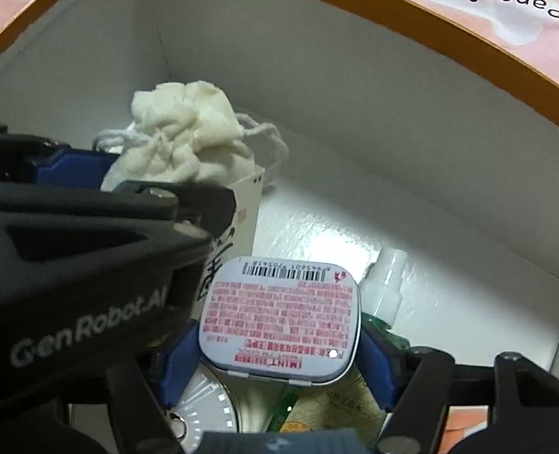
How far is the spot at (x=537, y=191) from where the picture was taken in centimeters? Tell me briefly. About 16.8 centimeters.
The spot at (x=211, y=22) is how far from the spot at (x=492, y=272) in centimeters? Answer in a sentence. That's roughly 20.1 centimeters.
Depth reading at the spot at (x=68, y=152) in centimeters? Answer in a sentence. It's roughly 11.6 centimeters from the lens.
